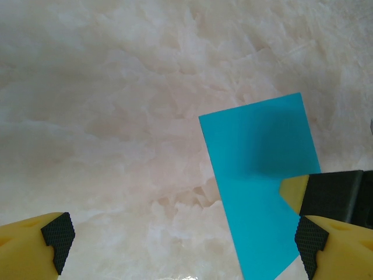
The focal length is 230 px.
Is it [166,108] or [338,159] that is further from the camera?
[338,159]

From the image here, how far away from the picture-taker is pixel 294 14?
34.6cm

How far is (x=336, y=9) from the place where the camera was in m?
0.432

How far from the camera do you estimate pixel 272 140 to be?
0.278 m

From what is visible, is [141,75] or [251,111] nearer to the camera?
[141,75]

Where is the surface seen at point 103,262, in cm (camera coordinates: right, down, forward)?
(-5.6, 8.5, 16.1)

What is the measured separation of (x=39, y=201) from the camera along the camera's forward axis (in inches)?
5.72

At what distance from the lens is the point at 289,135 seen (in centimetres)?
29.8

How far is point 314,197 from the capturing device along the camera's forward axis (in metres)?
0.187

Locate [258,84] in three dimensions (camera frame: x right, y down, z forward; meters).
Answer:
(0.091, -0.070, 0.277)

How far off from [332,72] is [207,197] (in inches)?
13.44

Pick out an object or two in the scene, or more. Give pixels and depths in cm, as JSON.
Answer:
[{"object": "sheet", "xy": [256, 170], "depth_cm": 25.6}]

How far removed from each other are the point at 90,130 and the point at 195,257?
0.138 m

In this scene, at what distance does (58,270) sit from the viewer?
8.6 cm

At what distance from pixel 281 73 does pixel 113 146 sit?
0.247 meters

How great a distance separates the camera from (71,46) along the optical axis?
168 millimetres

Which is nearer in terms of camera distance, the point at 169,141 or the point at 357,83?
the point at 169,141

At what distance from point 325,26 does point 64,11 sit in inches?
16.59
